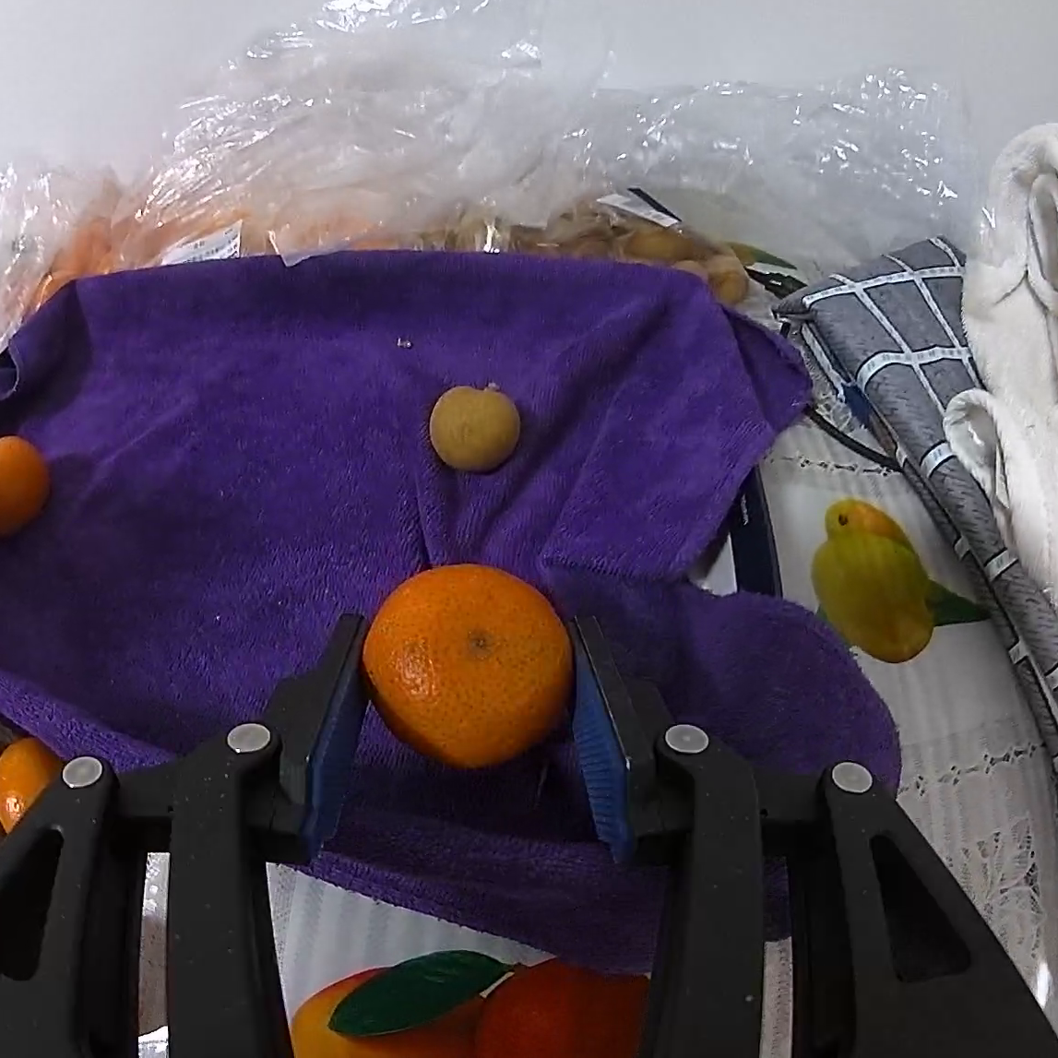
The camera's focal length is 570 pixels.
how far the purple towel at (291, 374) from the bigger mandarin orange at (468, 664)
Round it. 16 cm
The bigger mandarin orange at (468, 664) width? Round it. 4 cm
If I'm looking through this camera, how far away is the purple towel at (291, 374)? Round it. 22 cm
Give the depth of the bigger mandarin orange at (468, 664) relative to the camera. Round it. 9 cm
